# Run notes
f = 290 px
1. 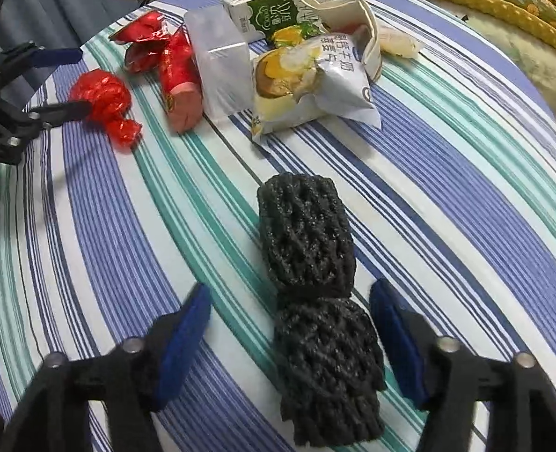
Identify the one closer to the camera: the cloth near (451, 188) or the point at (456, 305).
point at (456, 305)
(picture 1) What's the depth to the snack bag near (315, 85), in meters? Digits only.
0.161
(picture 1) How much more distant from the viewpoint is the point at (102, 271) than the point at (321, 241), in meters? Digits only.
0.045
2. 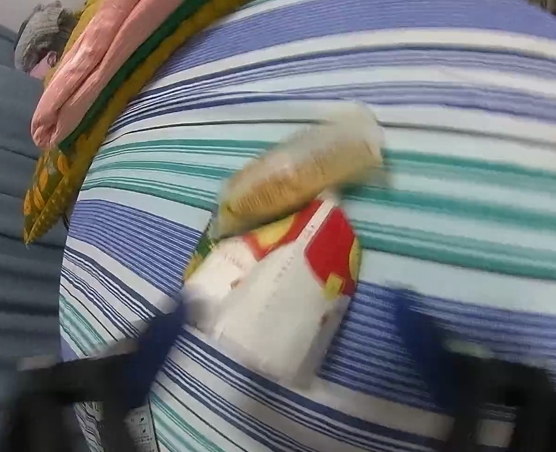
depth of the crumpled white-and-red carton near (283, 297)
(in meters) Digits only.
0.101
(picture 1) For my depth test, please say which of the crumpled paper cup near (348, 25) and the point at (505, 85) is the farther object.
point at (505, 85)
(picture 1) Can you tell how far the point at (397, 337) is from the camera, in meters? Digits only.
0.085
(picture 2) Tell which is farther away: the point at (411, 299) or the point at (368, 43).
point at (368, 43)
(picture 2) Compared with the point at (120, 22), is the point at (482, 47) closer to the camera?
Yes.
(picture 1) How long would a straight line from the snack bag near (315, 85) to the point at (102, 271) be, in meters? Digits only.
0.182
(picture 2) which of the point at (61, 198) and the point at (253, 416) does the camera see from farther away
point at (61, 198)
